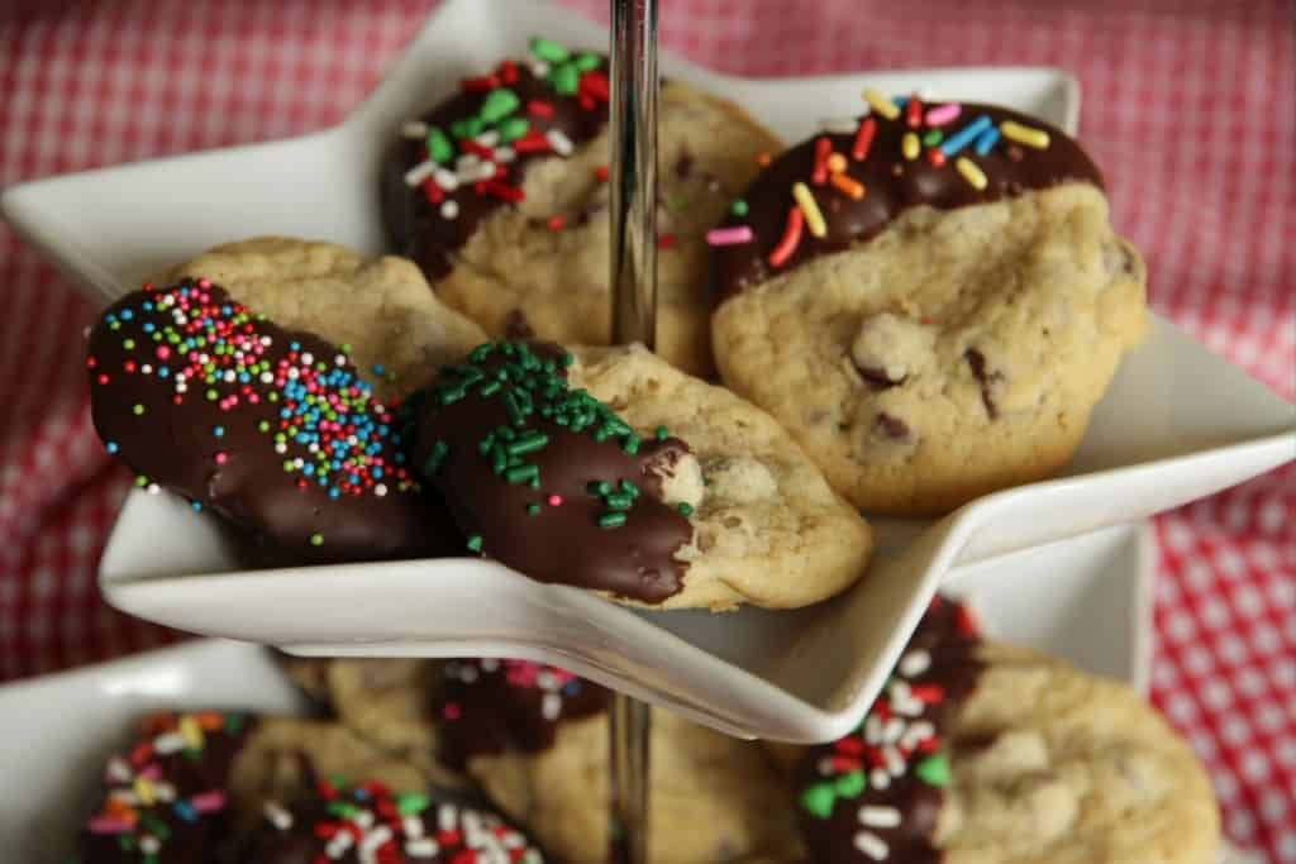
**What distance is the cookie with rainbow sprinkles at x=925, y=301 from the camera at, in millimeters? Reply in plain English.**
I'd say 338 millimetres.

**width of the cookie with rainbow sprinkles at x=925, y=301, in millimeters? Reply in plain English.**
Probably around 64 millimetres.

